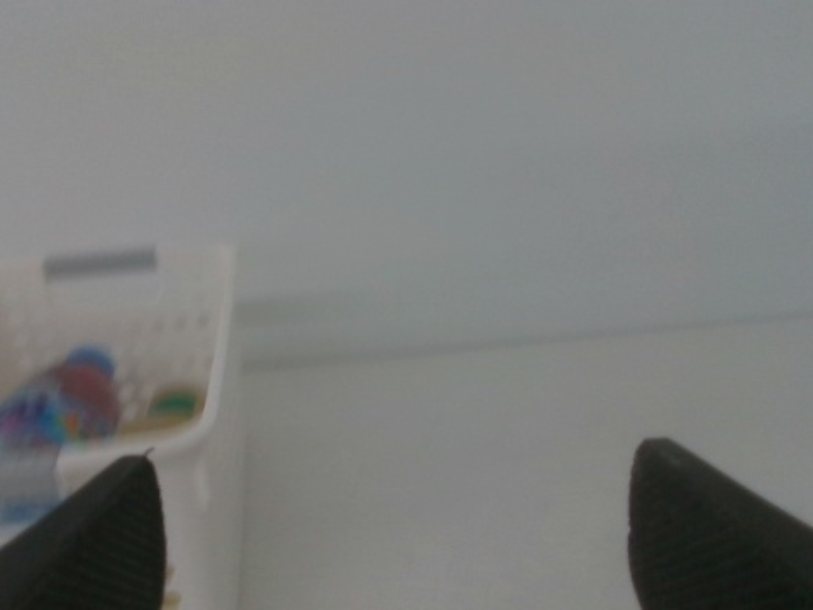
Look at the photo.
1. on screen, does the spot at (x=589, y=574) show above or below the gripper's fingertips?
below
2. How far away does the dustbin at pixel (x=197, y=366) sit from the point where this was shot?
545 mm
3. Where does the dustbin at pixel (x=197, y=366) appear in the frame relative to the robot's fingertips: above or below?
above
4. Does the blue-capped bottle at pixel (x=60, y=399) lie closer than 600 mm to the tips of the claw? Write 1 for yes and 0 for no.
1
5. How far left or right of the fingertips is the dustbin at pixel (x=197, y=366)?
128 mm left
